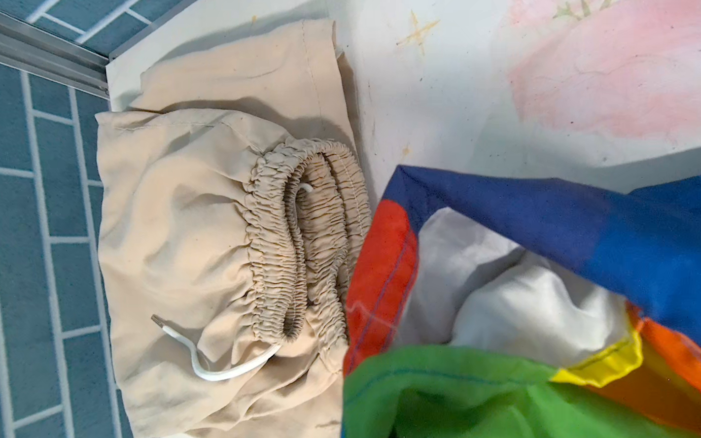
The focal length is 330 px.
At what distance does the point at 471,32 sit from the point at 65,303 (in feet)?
1.466

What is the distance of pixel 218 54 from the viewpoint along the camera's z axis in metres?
0.266

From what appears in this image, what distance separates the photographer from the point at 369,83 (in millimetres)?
246

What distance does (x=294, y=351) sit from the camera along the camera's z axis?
0.776ft

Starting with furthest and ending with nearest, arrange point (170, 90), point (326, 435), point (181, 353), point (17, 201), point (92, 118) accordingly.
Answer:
1. point (92, 118)
2. point (17, 201)
3. point (170, 90)
4. point (181, 353)
5. point (326, 435)

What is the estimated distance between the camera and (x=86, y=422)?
1.141 ft

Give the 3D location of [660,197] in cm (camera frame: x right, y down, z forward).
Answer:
(16.2, -1.0, 16.4)

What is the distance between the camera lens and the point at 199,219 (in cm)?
24.5

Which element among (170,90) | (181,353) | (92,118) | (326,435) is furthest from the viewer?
(92,118)

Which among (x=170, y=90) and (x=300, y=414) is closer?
(x=300, y=414)

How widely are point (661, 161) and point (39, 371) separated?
0.524 metres

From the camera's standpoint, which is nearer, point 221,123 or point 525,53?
point 525,53

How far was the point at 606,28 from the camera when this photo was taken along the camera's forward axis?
184 millimetres

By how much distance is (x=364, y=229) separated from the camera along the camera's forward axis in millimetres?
228

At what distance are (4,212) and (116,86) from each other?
157mm

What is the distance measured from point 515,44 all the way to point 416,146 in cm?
8.3

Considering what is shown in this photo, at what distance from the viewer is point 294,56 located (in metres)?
0.237

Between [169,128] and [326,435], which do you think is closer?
[326,435]

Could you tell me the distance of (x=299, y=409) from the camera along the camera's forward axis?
24.8 cm

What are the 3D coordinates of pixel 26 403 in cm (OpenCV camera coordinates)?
(-30.3, 16.2, 32.0)

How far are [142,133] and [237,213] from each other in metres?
0.144

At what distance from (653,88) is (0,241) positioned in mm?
531

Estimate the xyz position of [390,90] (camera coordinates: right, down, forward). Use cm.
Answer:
(2.9, -8.4, 23.9)
